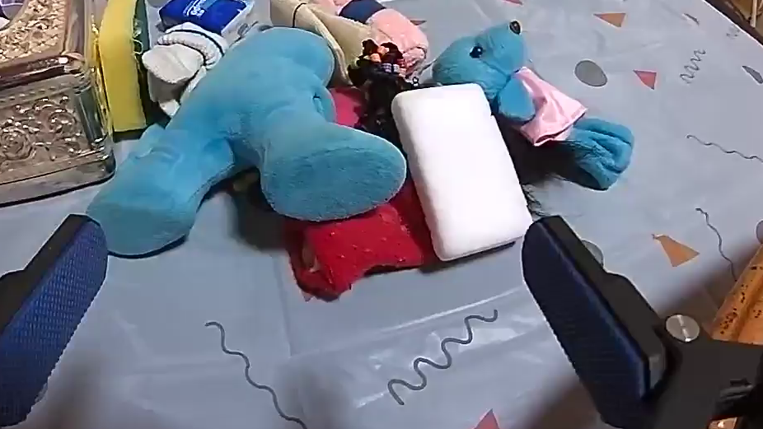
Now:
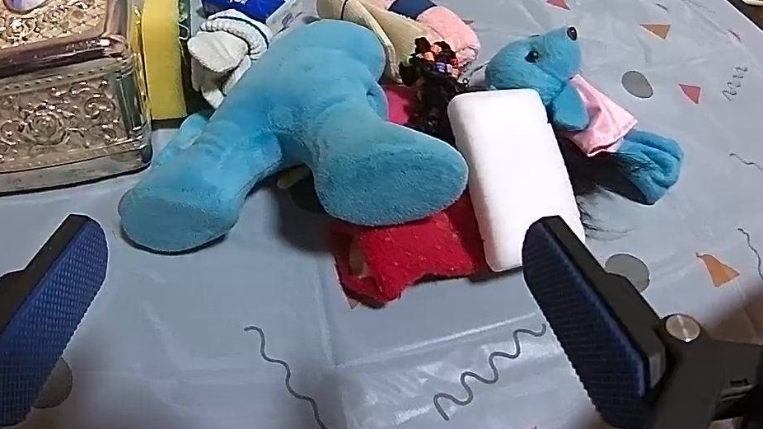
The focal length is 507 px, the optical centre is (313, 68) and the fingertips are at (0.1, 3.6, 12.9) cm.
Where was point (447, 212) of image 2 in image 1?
[391, 205]
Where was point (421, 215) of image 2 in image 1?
[364, 209]
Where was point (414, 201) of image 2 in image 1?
[355, 195]
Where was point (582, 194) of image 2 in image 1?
[530, 183]
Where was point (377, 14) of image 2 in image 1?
[327, 19]
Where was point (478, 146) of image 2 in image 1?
[421, 141]
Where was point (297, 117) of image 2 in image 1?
[244, 122]
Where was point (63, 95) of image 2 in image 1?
[27, 112]
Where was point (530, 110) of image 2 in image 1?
[473, 104]
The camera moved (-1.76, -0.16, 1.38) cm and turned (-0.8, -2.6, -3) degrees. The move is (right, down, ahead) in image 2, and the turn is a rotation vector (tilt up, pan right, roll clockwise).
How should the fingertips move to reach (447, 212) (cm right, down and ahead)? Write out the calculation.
Match in image 1: (391, 205)
Lens distortion: too large to triangulate
Estimated depth ≈ 24.4 cm
Right of the camera ≈ 6.8 cm
Down from the camera ≈ 7.3 cm
Offset = (right, down, depth) - fingertips = (6.8, 7.3, 24.4) - (0.1, 3.6, 12.9) = (6.7, 3.7, 11.5) cm
Is that point where the fingertips would close? no
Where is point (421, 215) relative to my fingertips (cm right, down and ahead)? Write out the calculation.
Match in image 1: (364, 209)
Lens distortion: too large to triangulate
Estimated depth ≈ 22.0 cm
Right of the camera ≈ 4.9 cm
Down from the camera ≈ 6.7 cm
Offset = (right, down, depth) - fingertips = (4.9, 6.7, 22.0) - (0.1, 3.6, 12.9) = (4.8, 3.1, 9.1) cm
Is that point where the fingertips would close? no
